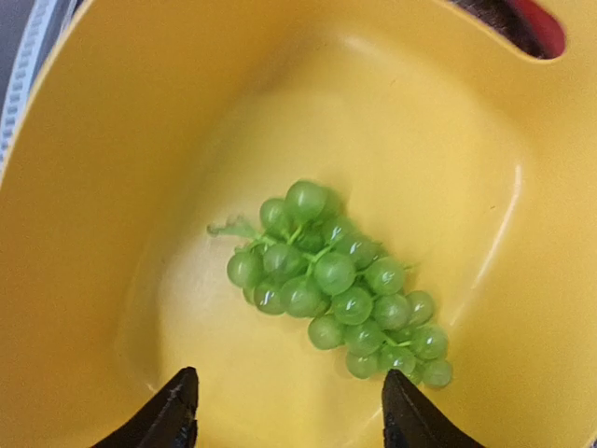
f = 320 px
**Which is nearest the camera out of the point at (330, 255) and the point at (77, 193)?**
the point at (77, 193)

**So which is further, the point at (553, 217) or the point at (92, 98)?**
the point at (553, 217)

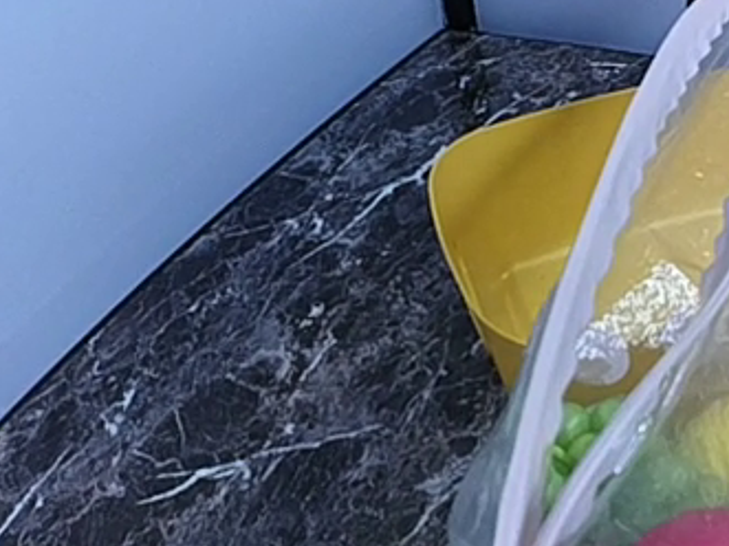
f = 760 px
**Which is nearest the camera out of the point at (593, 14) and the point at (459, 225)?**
the point at (459, 225)

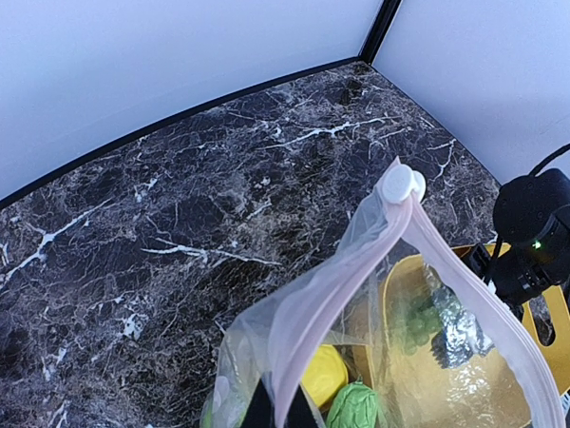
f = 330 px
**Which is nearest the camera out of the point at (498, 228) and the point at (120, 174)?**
the point at (498, 228)

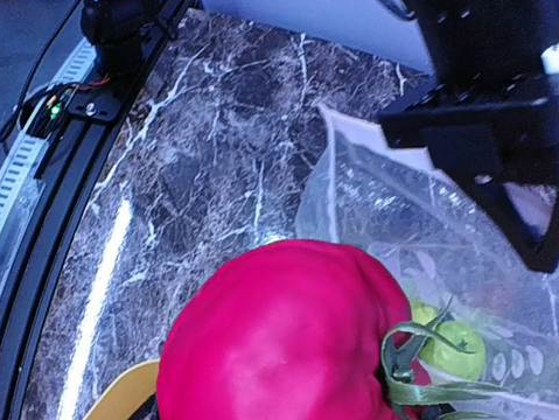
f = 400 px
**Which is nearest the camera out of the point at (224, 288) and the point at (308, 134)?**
the point at (224, 288)

